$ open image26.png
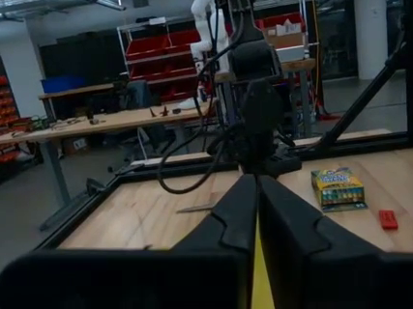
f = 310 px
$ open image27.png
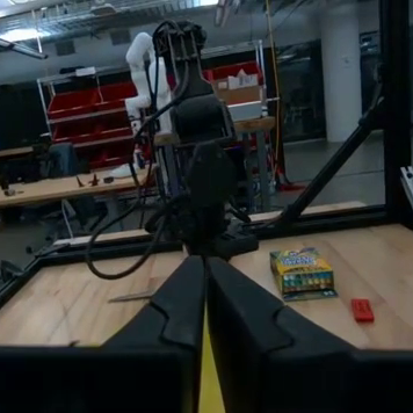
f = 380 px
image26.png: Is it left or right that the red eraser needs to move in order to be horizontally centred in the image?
left
